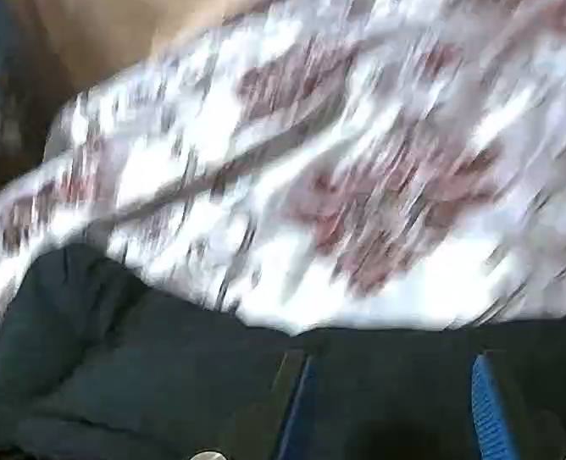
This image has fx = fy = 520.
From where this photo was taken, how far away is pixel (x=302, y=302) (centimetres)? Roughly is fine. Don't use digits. Thirty-three centimetres
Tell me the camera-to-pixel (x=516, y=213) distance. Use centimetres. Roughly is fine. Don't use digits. Thirty centimetres
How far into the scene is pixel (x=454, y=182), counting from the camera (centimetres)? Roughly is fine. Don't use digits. Thirty-five centimetres
